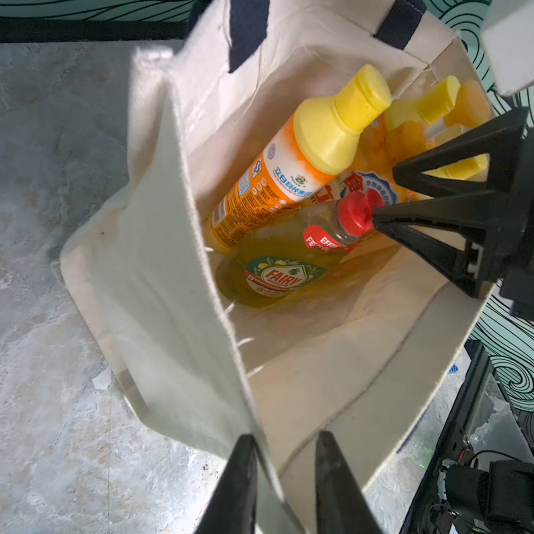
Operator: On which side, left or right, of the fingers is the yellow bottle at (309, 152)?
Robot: For the yellow bottle at (309, 152), it's right.
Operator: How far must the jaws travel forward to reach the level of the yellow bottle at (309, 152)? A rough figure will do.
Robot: About 7 inches, forward only.
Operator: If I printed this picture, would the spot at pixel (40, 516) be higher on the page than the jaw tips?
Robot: No.
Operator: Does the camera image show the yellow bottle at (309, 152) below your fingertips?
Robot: No.
